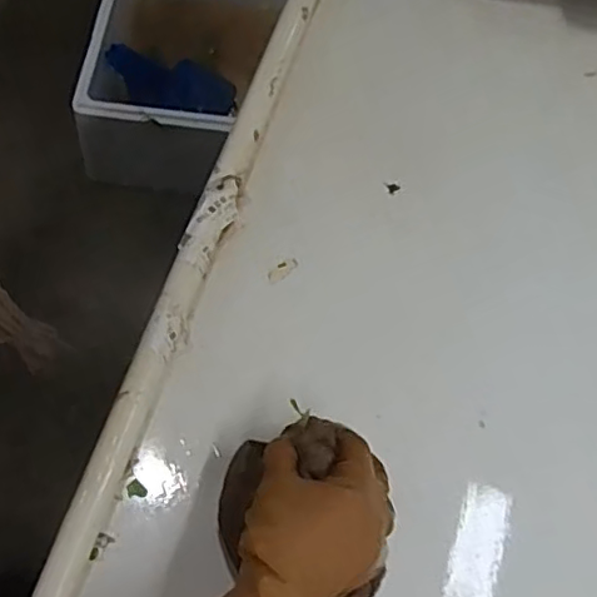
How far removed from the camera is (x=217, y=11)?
1.667 metres

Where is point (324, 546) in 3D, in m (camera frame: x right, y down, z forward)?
(0.012, 0.137, 0.389)

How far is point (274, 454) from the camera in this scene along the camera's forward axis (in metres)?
0.440

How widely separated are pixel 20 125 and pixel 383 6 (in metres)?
1.172

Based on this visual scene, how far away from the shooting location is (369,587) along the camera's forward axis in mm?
454

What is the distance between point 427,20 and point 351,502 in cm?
48.1

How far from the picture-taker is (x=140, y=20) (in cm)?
166.1

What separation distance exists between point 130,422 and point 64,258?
1085mm

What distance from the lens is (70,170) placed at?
5.124 feet

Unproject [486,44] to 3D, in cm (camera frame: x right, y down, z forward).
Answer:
(16.1, -22.9, 70.3)

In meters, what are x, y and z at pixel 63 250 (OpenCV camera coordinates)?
(-0.521, -0.105, 1.476)

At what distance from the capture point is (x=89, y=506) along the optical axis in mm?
441

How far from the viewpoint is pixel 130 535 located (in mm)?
460

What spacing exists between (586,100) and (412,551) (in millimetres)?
443

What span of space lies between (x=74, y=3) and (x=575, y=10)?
1.382m

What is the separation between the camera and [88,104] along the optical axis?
4.336ft

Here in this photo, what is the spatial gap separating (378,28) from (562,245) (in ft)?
0.852

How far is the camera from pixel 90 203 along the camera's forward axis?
1.540 meters
